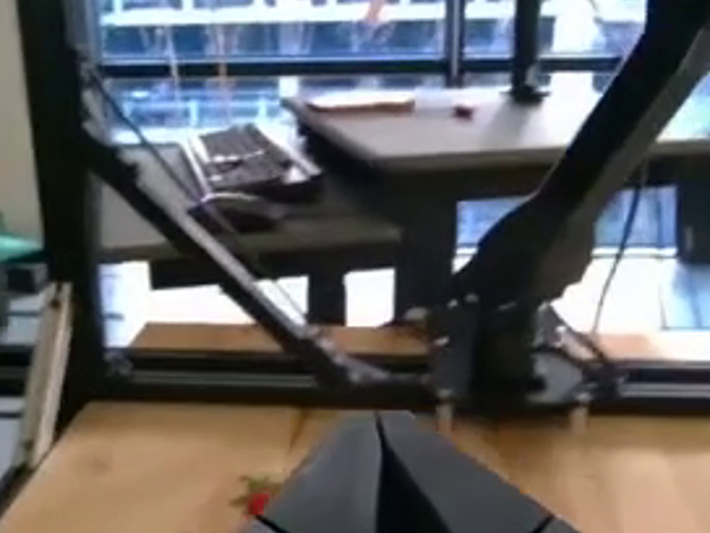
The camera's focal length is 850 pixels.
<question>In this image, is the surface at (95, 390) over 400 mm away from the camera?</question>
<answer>yep</answer>
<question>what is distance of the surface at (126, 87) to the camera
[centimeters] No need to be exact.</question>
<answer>360 cm</answer>
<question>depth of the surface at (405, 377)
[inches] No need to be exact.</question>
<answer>28 in</answer>
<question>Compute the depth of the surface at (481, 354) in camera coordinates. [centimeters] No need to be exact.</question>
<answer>71 cm</answer>
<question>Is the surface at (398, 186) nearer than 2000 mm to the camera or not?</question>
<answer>yep</answer>
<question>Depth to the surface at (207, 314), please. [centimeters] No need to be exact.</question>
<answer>89 cm</answer>
